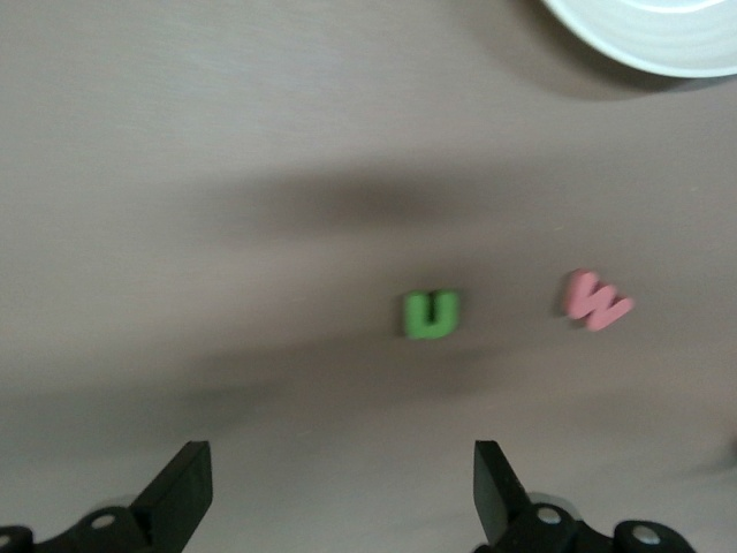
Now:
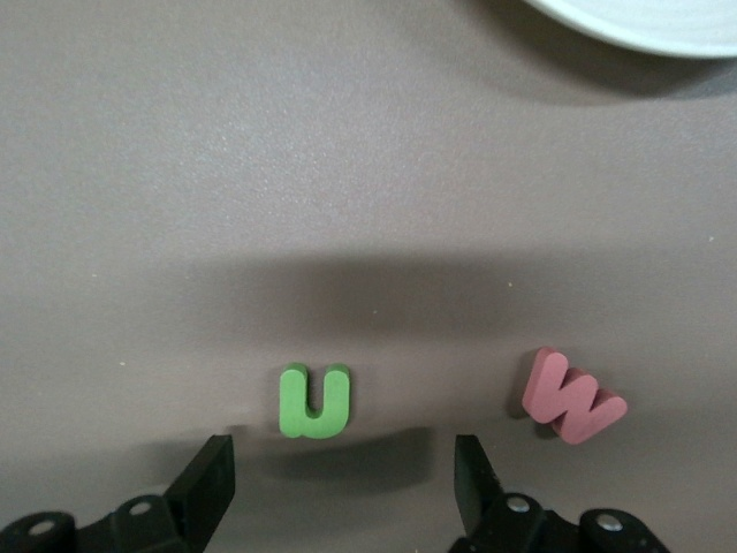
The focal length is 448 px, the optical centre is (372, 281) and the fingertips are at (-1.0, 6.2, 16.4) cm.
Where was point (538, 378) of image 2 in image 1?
[575, 290]
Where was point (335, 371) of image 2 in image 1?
[448, 294]
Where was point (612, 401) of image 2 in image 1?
[624, 300]
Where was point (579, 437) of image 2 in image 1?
[600, 325]
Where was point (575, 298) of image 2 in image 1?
[601, 235]
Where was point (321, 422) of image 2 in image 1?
[435, 328]
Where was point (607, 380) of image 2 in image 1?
[621, 287]
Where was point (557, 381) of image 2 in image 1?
[588, 291]
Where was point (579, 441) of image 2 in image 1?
[600, 328]
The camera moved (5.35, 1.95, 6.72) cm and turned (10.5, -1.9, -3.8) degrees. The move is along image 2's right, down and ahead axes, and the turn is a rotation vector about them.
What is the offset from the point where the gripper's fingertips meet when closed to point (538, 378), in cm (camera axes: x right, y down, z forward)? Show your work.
Same point in image 1: (575, 290)
Lens distortion: small
Corrected for the turn = (575, 290) rotated by (-10.5, 1.9, 3.8) degrees = (594, 389)
Parallax in x = 594 − 538 = 56 px
Pixels from centre = 594 − 372 = 222 px
Depth = (focal length × move right − pixels from centre × move ahead) / parallax = (448 × 5.35 − 222 × 6.72) / 56 = (2396.8 − 1491.84) / 56 = 904.96 / 56 = 16.2 cm
Right of the camera = (x − centre x) × depth / focal length = (538 − 372) × 16.2 / 448 = 6.0 cm
Down from the camera = (y − centre y) × depth / focal length = (378 − 281) × 16.2 / 448 = 3.5 cm
Offset = (right, down, depth) − fingertips = (6.0, 3.5, 16.2) − (-1.0, 6.2, 16.4) = (7.0, -2.7, -0.2) cm
Between the fingers? no
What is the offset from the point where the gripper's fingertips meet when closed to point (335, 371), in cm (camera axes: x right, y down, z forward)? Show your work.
Same point in image 1: (448, 294)
Lens distortion: small
Corrected for the turn = (448, 294) rotated by (-10.5, 1.9, 3.8) degrees = (462, 384)
Parallax in x = 462 − 335 = 127 px
Pixels from centre = 462 − 372 = 90 px
Depth = (focal length × move right − pixels from centre × move ahead) / parallax = (448 × 5.35 − 90 × 6.72) / 127 = (2396.8 − 604.8) / 127 = 1792 / 127 = 14.1 cm
Right of the camera = (x − centre x) × depth / focal length = (335 − 372) × 14.1 / 448 = -1.2 cm
Down from the camera = (y − centre y) × depth / focal length = (371 − 281) × 14.1 / 448 = 2.8 cm
Offset = (right, down, depth) − fingertips = (-1.2, 2.8, 14.1) − (-1.0, 6.2, 16.4) = (-0.2, -3.4, -2.3) cm
Between the fingers? no
